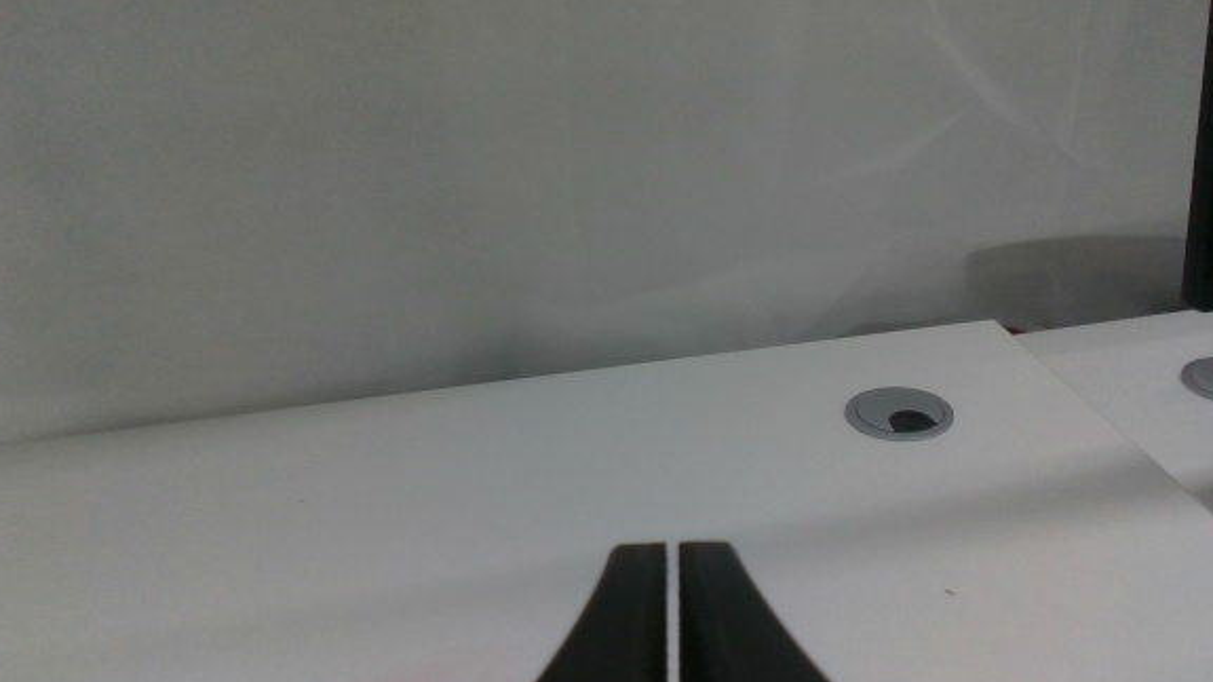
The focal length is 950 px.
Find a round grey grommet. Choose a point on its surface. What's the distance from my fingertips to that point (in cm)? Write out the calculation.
Where the fingertips would meet: at (687, 621), depth ≈ 11.9 cm
Round grey grommet: at (891, 412), depth ≈ 52.7 cm
Ahead = object depth - fingertip depth = 52.7 - 11.9 = 40.8 cm
Right of the fingertips ≈ 13.8 cm
Down from the fingertips ≈ -0.5 cm
Straight-line distance = √(ahead² + right² + down²) = √(40.8² + 13.8² + (-0.5)²) = 43.1 cm
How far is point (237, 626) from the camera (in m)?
0.406
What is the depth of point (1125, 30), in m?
0.612
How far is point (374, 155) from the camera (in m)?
0.533
